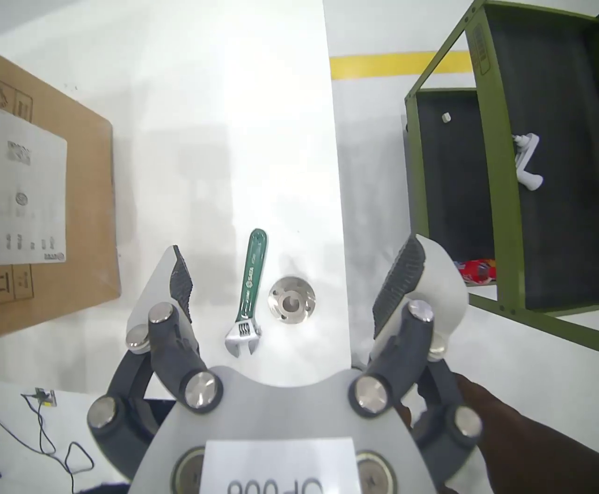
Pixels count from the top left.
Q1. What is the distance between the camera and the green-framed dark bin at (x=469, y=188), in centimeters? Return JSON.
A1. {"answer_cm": 71.4}

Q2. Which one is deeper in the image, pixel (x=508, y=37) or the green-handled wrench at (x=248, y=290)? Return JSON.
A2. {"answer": "pixel (x=508, y=37)"}

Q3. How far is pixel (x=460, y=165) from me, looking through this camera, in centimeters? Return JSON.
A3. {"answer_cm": 71.8}

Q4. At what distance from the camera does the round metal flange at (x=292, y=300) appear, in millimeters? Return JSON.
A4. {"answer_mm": 257}

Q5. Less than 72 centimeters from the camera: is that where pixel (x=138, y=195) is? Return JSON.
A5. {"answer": true}

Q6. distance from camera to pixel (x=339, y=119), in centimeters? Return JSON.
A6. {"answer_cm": 87.5}

